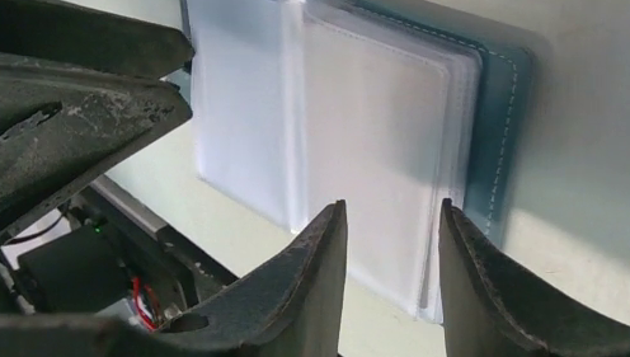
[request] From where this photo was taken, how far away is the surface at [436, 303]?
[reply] 7.0 in
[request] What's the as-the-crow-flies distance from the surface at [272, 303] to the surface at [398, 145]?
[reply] 3.4 in
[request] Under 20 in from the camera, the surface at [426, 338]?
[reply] yes
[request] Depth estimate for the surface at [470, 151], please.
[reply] 5.7 in
